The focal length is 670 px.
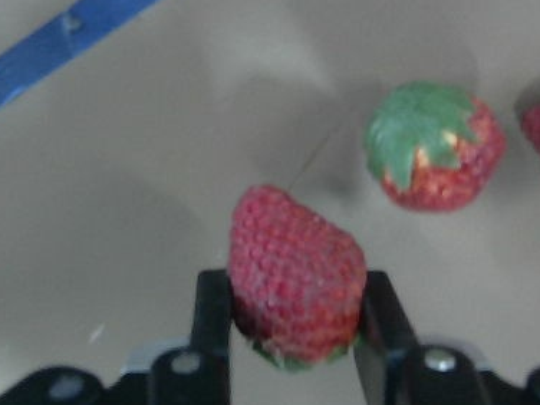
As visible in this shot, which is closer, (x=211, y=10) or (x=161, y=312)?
(x=211, y=10)

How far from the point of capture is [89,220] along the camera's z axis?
0.567 feet

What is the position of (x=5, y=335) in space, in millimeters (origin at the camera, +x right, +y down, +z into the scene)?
(-73, 37, 186)

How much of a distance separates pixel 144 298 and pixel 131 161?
0.043 m

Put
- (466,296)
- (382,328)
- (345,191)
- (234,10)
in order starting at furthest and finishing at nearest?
(466,296)
(345,191)
(234,10)
(382,328)

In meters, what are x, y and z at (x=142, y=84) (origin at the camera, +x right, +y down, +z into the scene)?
(-0.030, -0.028, 0.157)

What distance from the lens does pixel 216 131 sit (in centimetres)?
16.7

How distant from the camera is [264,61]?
6.29 inches

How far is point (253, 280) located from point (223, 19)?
6.0cm

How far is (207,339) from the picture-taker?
12.4cm

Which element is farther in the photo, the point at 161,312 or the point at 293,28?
the point at 161,312

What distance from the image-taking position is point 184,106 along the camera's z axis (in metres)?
0.162

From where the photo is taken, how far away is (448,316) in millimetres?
213

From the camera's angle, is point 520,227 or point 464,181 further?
point 520,227

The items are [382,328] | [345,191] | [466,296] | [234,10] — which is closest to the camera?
[382,328]

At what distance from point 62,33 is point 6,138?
30 millimetres

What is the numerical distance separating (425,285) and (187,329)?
7.2 cm

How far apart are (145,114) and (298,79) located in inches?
1.51

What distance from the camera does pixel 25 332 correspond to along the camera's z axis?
186 mm

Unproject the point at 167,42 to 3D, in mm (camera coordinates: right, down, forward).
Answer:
(-24, -37, 153)

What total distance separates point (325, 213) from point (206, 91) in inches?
1.95

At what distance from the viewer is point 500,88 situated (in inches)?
6.96

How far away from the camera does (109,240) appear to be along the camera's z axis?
17.7 centimetres
